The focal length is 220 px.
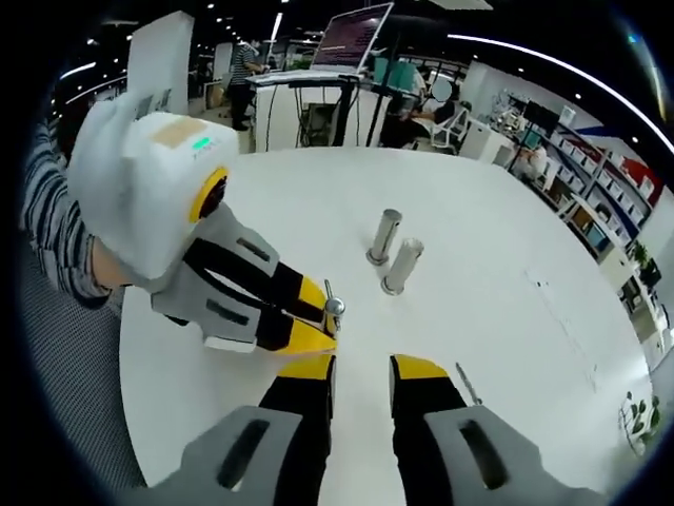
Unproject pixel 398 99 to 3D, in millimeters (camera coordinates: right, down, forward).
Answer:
(613, -2013, 2279)

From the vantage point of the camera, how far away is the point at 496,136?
7.778 feet

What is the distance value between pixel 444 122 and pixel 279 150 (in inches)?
88.98

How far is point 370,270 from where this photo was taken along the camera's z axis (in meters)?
0.25

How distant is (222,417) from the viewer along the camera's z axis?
0.12 metres

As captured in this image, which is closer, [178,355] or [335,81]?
[178,355]

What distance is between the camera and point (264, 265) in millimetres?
142

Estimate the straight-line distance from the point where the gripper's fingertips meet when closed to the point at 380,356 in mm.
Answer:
66

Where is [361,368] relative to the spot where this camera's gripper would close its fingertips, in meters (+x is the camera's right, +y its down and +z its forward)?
(0.005, 0.032, 0.046)

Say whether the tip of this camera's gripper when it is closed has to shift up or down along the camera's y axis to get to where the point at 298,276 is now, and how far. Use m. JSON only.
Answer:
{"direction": "up", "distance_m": 0.048}

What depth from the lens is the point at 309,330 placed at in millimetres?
141

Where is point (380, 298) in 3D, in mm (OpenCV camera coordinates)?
(31, 42, 223)

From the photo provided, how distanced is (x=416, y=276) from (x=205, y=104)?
5.24m

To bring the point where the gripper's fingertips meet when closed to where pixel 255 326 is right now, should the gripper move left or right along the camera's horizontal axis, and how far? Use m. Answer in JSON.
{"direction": "left", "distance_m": 0.059}

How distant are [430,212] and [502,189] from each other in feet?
1.39

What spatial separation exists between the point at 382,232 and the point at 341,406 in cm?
16.8

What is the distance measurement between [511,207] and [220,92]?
4784mm

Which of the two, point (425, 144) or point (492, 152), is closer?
point (425, 144)

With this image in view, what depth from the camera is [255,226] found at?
26.4 cm

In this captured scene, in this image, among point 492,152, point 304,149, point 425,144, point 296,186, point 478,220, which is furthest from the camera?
point 492,152

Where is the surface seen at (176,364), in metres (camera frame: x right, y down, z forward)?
(-0.155, 0.095, 0.135)

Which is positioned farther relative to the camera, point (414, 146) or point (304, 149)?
point (414, 146)

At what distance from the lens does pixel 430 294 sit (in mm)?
237

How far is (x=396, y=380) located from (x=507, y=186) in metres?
0.79

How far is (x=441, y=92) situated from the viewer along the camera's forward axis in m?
1.71

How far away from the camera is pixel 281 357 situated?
6.56 inches

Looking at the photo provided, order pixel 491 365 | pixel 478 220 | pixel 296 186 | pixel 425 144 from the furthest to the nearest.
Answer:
1. pixel 425 144
2. pixel 478 220
3. pixel 296 186
4. pixel 491 365
